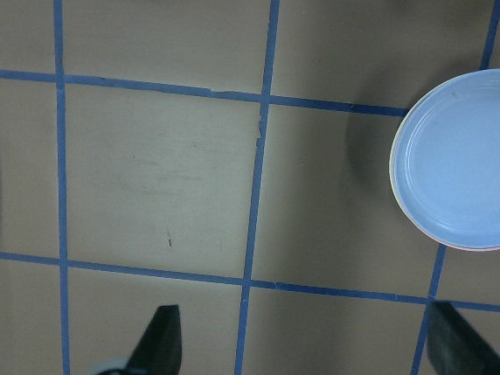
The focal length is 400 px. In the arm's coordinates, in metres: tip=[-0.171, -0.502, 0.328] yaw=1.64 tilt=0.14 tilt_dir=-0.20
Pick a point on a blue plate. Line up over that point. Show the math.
Blue plate: at (468, 156)
Spot straight below the gripper: (290, 149)
Gap right in the picture ≈ 0.211 m
Gap up in the picture ≈ -0.008 m
Picture right, in the arm's axes = (cos(yaw), sin(yaw)) = (cos(1.64), sin(1.64)) = (-0.069, 0.998)
Picture up, in the arm's axes = (-sin(yaw), cos(yaw)) = (-0.998, -0.069)
Move = gap right · picture right + gap up · picture up = 0.211 · (-0.069, 0.998) + (-0.008) · (-0.998, -0.069) = (-0.007, 0.211) m
Target = tip + move = (-0.171, -0.502) + (-0.007, 0.211) = (-0.178, -0.291) m
Distance to move = √((-0.007)² + 0.211²) = 0.211 m
Already lined up (within 0.02 m)? 0.211 ≥ 0.02, so no
